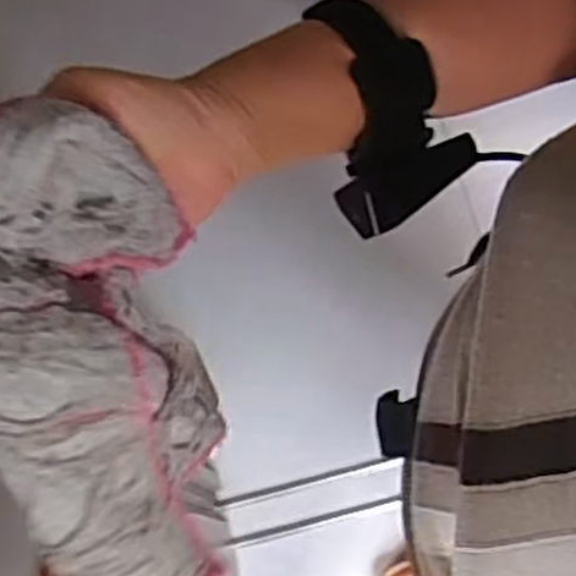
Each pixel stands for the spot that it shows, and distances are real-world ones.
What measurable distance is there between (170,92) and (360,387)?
3.843 feet

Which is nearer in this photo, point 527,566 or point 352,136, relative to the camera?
point 527,566

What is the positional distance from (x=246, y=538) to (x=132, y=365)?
1.088m

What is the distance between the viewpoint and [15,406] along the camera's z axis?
1.100ft

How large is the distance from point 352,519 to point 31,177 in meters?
1.154

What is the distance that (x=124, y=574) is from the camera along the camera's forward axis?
14.31 inches

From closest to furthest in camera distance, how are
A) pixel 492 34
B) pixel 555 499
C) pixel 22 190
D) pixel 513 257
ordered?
pixel 555 499 < pixel 22 190 < pixel 513 257 < pixel 492 34

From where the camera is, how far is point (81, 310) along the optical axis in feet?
1.145

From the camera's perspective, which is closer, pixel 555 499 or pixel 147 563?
pixel 555 499

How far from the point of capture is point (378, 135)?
0.416 meters

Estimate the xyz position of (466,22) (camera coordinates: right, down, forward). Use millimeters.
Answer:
(80, -120, 393)

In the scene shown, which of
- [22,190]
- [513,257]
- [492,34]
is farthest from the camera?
[492,34]

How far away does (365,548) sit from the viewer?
4.563ft

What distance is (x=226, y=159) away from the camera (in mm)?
394

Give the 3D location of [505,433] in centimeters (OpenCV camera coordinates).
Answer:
(7.9, 5.2, 32.7)

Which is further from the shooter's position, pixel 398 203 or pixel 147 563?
pixel 398 203

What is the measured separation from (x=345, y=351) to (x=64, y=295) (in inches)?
46.26

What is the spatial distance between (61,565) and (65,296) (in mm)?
103

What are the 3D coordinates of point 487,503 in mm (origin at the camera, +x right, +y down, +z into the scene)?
(71, 76, 324)

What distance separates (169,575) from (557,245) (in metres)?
0.200

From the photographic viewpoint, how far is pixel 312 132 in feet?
1.337

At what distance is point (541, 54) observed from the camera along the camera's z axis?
413mm

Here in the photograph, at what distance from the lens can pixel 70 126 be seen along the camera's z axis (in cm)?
31.7
